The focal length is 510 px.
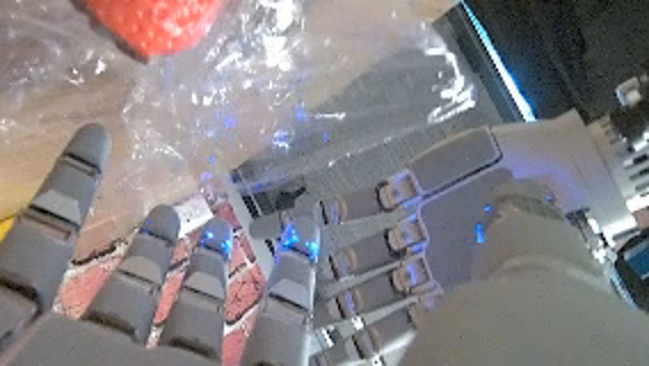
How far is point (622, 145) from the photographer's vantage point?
23.7 centimetres

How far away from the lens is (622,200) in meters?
0.242

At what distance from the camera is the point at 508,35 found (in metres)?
1.615

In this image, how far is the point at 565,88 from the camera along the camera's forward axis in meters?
1.454

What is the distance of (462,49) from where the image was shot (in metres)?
1.836

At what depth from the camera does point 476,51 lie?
1814 mm

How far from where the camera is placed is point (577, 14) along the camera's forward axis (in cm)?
133.1

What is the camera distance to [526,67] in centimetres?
160.1

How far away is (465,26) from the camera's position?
5.975 ft
